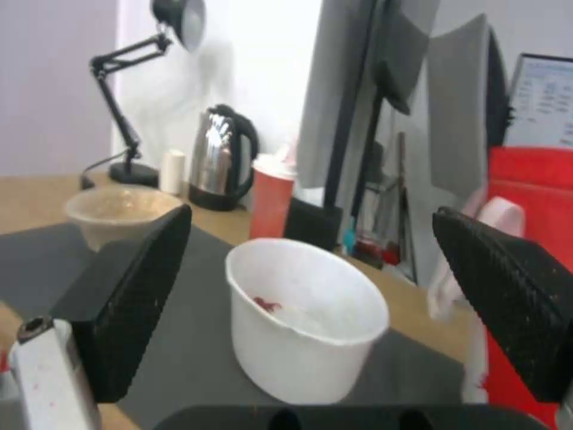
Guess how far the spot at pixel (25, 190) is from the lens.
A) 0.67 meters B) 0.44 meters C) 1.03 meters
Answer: A) 0.67 meters
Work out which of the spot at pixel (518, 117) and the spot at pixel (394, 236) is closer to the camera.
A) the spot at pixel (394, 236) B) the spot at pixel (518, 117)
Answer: B) the spot at pixel (518, 117)
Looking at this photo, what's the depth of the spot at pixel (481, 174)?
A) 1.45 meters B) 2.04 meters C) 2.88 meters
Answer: A) 1.45 meters
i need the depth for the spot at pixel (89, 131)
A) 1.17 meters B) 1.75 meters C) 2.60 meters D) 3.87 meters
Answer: A) 1.17 meters
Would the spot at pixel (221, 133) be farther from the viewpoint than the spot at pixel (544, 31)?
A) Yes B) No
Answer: B) No
